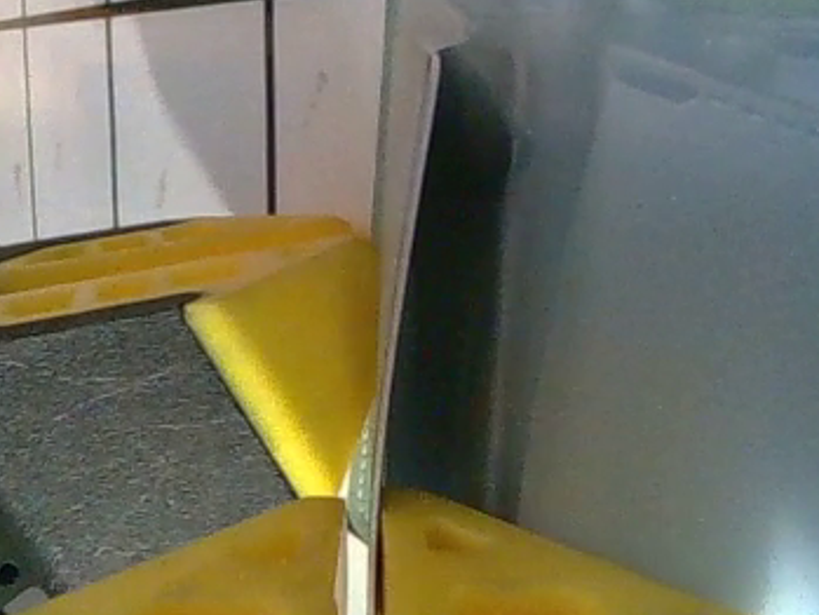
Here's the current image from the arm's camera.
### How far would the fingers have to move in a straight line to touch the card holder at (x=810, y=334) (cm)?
Something like 4.8 cm.

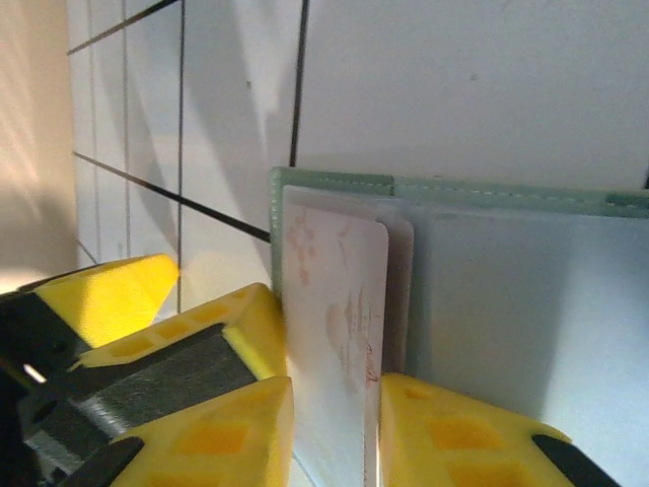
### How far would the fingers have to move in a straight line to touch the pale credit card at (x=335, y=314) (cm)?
Something like 2.7 cm.

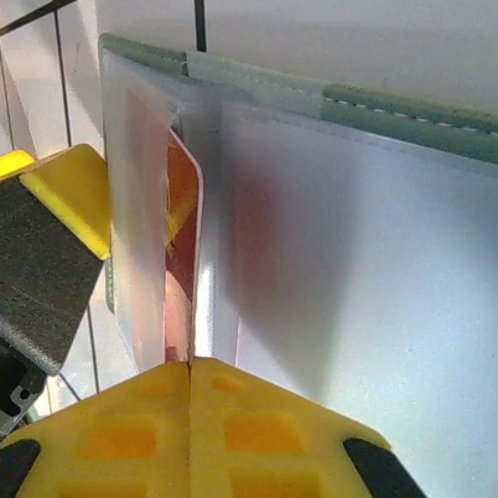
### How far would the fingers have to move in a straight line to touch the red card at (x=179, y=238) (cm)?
Something like 3.3 cm.

